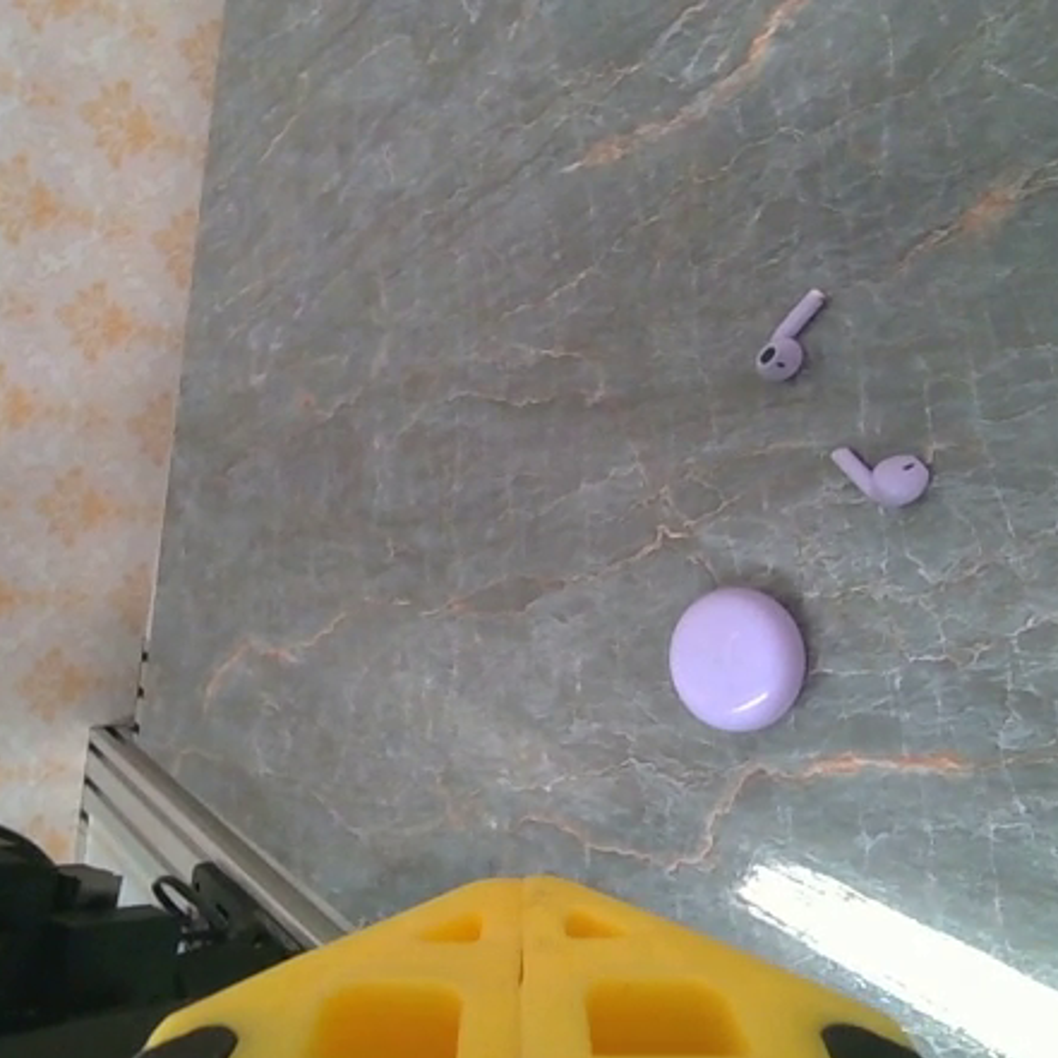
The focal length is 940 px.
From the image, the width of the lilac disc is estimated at 47 mm.
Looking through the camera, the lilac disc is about 316 mm away.
